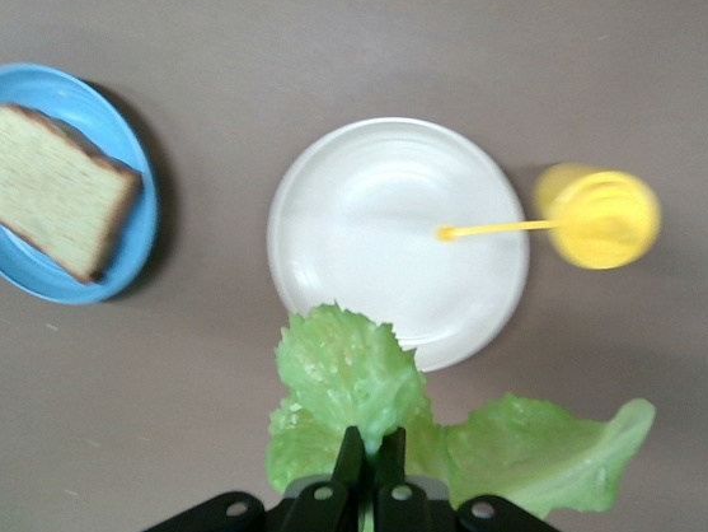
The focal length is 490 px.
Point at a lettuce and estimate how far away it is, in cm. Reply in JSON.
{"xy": [521, 451], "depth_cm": 17.0}
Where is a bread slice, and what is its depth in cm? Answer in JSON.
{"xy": [69, 196], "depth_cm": 41.6}
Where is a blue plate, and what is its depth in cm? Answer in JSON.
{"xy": [34, 85], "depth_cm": 40.3}
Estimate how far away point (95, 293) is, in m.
0.44
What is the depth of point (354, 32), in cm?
36.6
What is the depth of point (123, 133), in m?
0.41
